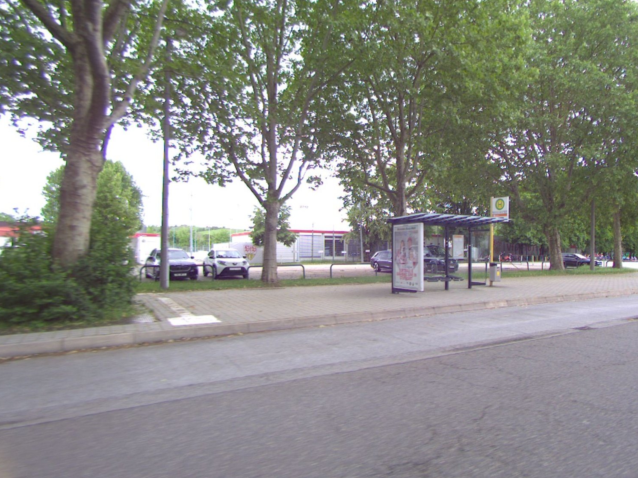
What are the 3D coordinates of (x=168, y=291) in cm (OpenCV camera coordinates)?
(-468, 160, 1368)

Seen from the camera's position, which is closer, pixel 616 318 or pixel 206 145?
pixel 616 318

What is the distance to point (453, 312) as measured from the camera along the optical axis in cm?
1028

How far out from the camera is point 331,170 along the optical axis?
22.4 metres

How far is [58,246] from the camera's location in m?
8.93

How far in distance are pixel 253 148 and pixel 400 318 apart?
16.5 meters

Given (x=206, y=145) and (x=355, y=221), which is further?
(x=355, y=221)

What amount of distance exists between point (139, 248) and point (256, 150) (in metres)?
22.4

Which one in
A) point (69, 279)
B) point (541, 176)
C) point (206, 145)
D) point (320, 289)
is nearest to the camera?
point (69, 279)

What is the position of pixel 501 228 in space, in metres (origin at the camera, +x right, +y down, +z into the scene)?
(24.41, -1.31, 54.45)

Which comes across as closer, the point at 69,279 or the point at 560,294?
the point at 69,279

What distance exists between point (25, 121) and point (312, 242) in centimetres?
3077

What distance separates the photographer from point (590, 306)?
11.3 meters

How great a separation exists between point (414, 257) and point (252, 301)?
499 cm

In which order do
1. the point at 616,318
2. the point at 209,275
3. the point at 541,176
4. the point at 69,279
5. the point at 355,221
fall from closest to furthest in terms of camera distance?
the point at 69,279 → the point at 616,318 → the point at 209,275 → the point at 541,176 → the point at 355,221

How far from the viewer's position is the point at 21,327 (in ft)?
25.9

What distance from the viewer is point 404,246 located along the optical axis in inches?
513

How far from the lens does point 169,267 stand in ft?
65.2

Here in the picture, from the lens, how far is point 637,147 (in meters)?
25.2

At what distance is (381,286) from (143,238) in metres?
32.8

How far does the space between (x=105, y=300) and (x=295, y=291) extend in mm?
5362

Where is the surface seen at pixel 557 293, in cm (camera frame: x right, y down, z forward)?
(810, 179, 1365)

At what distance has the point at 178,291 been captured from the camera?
13.8m
